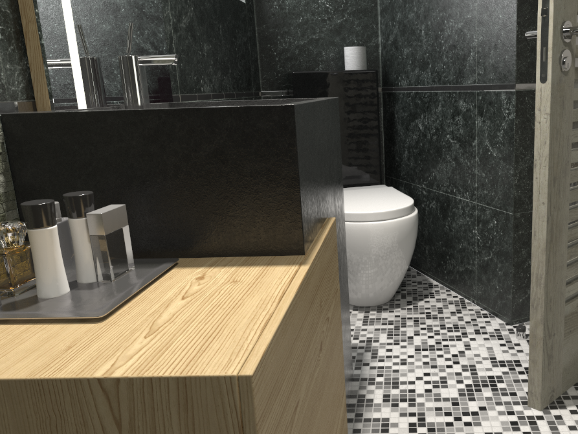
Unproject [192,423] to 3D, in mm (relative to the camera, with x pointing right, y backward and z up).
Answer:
(-124, -774, -271)

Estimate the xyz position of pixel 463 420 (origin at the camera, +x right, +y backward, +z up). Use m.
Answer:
(0.57, -1.80, -0.67)

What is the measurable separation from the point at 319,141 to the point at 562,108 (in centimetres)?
77

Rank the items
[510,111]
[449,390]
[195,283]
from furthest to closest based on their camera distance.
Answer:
1. [510,111]
2. [449,390]
3. [195,283]

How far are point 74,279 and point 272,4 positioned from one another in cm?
252

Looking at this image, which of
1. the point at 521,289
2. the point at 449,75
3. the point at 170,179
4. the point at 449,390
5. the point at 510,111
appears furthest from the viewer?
the point at 449,75

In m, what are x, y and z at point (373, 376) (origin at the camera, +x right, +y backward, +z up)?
(0.32, -2.15, -0.61)

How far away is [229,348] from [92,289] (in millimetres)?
415

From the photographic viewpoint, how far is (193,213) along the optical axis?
1.28 metres

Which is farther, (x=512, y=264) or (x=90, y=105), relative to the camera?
(x=512, y=264)

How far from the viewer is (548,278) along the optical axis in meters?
1.70

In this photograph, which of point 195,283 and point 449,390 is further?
point 449,390

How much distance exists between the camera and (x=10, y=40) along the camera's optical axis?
4.43 feet

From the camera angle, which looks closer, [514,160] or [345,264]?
[345,264]

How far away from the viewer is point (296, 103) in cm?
127

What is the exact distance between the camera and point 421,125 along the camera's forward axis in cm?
304

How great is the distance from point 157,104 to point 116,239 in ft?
34.3

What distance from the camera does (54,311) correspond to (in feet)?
3.38

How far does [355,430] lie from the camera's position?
182 centimetres

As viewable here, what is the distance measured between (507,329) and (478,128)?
0.93 m

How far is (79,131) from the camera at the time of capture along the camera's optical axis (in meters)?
1.28

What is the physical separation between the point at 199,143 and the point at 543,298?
1.17 meters

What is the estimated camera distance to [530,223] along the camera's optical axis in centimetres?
237
